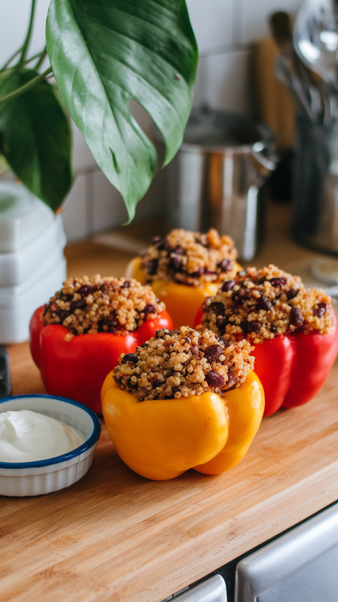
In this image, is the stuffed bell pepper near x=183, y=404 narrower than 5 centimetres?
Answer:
No
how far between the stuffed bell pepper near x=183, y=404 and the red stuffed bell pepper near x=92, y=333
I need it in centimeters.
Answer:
~9.6 centimetres
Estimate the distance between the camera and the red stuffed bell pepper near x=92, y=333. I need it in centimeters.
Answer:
~60.3 centimetres
